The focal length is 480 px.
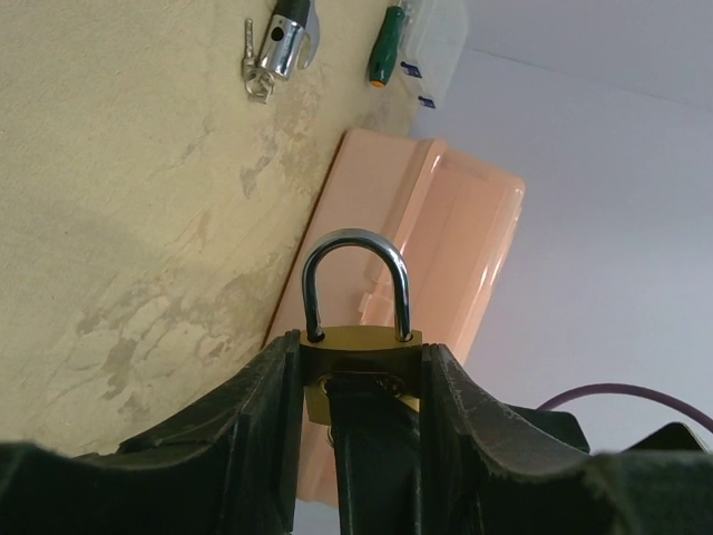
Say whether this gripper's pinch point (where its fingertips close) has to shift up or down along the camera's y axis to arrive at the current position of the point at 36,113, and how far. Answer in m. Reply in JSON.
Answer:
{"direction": "up", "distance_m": 0.098}

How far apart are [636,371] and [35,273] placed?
2.376ft

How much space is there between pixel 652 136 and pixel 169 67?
74.1 cm

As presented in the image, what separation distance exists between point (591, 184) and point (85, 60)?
2.344ft

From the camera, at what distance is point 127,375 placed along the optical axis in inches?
14.25

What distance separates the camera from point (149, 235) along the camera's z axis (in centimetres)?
33.1

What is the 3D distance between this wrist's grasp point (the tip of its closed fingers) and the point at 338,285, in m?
0.369

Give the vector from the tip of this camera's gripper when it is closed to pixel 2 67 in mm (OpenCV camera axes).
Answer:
(-153, -111, 66)

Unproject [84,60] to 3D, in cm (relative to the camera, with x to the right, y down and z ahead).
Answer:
(-13.3, -10.2, 24.4)

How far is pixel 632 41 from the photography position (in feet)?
2.176

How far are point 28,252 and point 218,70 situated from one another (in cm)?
16.5

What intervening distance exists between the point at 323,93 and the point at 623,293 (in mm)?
533

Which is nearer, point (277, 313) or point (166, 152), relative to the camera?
point (166, 152)

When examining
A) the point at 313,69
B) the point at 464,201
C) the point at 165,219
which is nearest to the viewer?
the point at 165,219

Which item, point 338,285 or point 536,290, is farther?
point 536,290

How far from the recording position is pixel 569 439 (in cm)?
19.2

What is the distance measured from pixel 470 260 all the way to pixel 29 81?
38.1 cm

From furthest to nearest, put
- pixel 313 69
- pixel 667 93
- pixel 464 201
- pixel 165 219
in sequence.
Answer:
pixel 667 93 → pixel 464 201 → pixel 313 69 → pixel 165 219

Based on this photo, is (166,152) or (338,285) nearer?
(166,152)

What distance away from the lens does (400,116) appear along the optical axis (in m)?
0.708

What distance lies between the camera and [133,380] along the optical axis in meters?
0.371

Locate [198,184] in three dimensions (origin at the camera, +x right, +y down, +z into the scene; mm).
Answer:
(-114, -60, 356)

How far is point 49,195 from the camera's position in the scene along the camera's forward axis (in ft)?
0.834

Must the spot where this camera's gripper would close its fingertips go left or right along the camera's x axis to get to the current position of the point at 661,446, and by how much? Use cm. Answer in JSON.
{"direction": "right", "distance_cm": 12.9}

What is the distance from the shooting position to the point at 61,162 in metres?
0.254

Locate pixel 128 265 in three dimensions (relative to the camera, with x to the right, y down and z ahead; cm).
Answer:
(-14.8, -0.1, 32.3)

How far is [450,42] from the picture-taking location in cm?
65.0
